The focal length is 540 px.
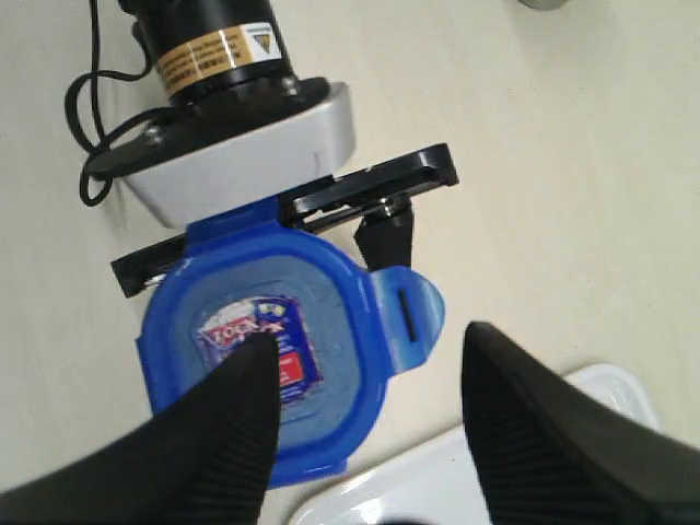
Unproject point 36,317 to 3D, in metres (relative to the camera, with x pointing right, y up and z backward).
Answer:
(-0.179, -0.045, -0.312)

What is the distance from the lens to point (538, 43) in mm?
414

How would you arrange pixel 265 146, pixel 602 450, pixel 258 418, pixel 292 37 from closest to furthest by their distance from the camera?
pixel 602 450
pixel 258 418
pixel 265 146
pixel 292 37

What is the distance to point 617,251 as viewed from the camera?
15.86 inches

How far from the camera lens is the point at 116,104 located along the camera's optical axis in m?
0.34

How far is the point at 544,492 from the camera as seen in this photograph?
7.3 cm

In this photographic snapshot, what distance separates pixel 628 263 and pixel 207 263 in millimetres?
346

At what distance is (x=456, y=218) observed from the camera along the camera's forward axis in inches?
14.90

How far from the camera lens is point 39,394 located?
0.31 meters

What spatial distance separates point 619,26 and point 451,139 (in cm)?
18.0

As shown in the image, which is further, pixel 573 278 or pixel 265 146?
pixel 573 278

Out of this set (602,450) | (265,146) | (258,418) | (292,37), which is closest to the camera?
(602,450)

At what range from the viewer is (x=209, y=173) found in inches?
6.11

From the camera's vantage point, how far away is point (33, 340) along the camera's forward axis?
310mm

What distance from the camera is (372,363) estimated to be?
159mm

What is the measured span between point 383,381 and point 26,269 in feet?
0.83

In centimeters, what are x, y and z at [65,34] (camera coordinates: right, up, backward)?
(-17.9, 12.9, -34.3)

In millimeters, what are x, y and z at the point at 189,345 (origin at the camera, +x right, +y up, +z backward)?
(-49, -32, -165)

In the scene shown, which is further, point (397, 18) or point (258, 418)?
point (397, 18)

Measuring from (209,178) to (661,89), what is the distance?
41.5 cm

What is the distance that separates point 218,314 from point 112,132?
8.26 inches

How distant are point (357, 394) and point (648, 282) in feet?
1.09

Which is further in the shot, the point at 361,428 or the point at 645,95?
the point at 645,95
